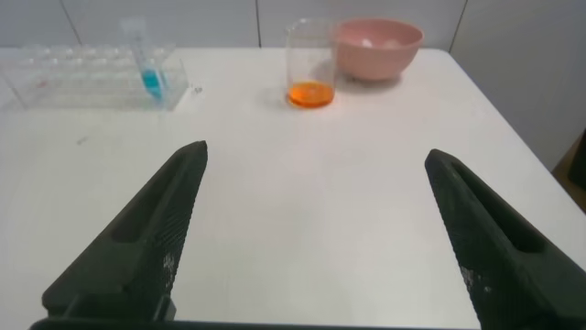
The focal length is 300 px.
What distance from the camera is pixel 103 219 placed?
30.0cm

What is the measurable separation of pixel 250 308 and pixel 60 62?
0.592 m

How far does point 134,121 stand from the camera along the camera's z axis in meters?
0.436

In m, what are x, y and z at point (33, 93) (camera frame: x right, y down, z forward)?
(-0.441, -0.129, 0.504)

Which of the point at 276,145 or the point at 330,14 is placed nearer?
the point at 276,145

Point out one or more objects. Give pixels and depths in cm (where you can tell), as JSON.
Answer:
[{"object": "bowl", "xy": [377, 48]}, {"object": "beaker", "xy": [309, 67]}, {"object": "blue tube", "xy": [146, 62], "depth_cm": 41.6}]

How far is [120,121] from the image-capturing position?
43.6cm

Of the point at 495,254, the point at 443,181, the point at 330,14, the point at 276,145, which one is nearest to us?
the point at 495,254

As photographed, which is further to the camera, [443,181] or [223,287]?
[223,287]

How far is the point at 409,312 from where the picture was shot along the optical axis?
22.5cm

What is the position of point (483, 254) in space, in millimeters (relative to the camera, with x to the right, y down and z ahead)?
(54, 24, 83)

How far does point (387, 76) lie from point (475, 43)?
284mm

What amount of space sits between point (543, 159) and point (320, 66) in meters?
0.771

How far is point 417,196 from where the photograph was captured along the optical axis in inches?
12.41

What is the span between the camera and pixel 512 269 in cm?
7.2

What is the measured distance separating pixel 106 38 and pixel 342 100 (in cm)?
54.2

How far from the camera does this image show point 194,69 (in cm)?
56.1

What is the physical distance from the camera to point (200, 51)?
2.024 ft
